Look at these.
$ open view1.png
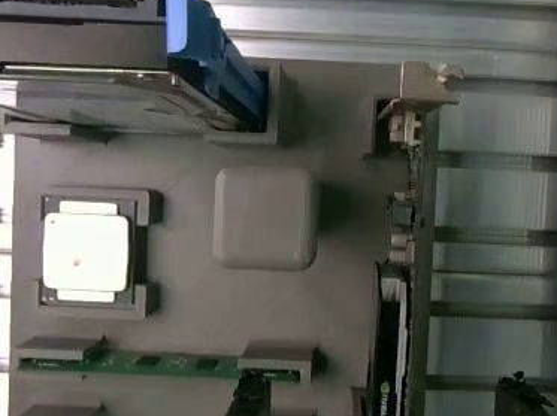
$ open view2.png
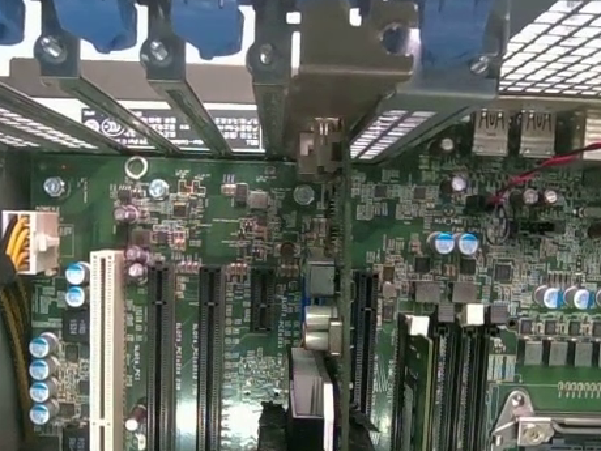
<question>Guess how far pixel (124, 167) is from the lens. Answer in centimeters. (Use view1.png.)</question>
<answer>Depth: 31.5 cm.</answer>
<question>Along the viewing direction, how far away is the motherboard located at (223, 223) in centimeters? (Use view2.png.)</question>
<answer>It's roughly 20.8 cm from the lens.</answer>
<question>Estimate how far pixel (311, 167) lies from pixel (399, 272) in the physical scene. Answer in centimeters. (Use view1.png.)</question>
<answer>Around 9.2 cm, point to point.</answer>
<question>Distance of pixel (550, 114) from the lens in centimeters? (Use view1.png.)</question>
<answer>Roughly 29.5 cm.</answer>
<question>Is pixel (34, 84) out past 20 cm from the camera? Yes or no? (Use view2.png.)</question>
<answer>No.</answer>
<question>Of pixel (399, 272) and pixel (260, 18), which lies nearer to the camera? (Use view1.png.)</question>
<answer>Pixel (399, 272) is closest.</answer>
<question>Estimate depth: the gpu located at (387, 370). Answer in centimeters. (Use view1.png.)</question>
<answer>It's roughly 22.9 cm from the lens.</answer>
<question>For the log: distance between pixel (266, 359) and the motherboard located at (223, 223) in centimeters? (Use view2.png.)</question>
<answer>5.8 cm or so.</answer>
